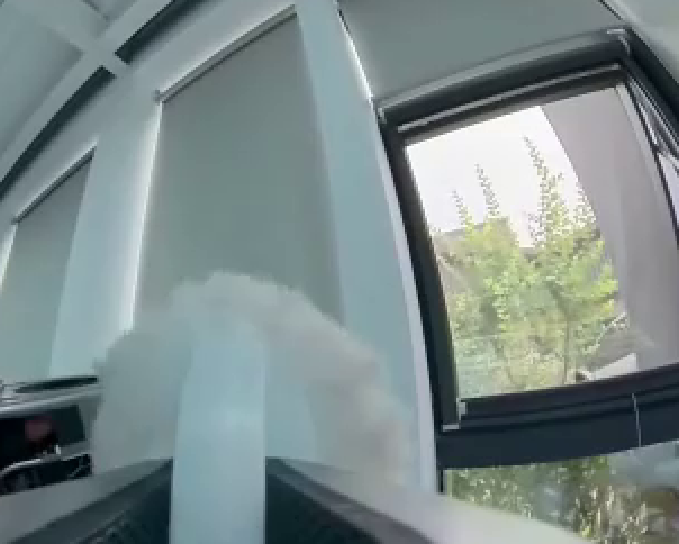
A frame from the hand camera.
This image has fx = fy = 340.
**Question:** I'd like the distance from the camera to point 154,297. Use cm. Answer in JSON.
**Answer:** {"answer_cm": 96.0}

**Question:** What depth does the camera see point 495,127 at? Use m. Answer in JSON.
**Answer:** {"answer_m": 0.905}

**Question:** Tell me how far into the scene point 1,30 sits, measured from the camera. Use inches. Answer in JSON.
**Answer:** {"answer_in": 37.4}

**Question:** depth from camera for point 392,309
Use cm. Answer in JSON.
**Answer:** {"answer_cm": 48.5}

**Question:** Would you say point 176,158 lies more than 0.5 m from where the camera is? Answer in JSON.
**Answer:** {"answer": true}

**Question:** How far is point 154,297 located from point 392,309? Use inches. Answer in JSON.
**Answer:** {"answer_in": 31.8}

